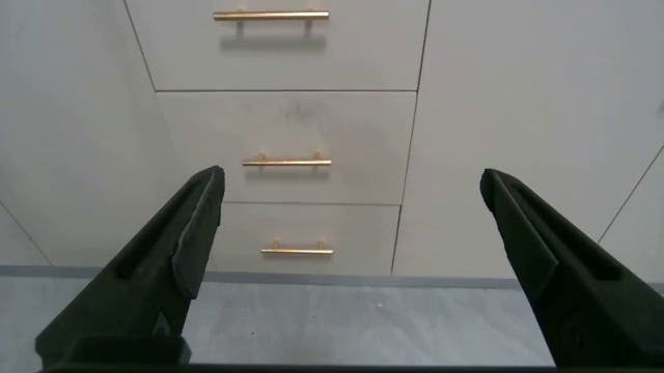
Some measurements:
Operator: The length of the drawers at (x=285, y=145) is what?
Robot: 40.3 cm
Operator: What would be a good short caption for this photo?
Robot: Gripper facing white drawers with gold handles
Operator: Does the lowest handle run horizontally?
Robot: Yes, it's horizontal.
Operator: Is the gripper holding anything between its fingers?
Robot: No, there is nothing held between the fingers.
